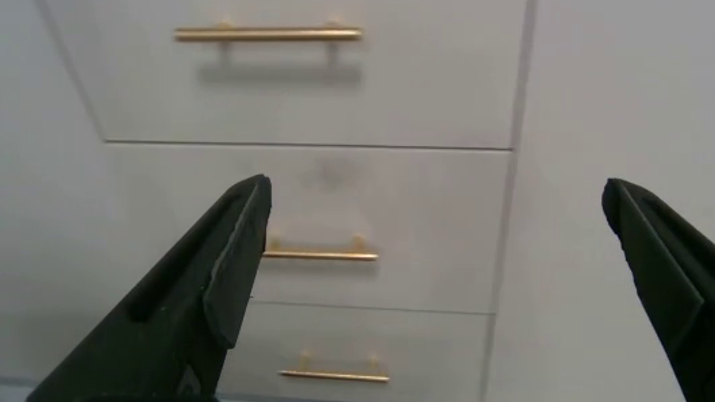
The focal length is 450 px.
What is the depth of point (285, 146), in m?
0.419
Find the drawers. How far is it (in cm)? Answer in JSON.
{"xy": [315, 95], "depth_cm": 38.7}
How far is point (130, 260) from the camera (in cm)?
52.6
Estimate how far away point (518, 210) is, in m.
0.453
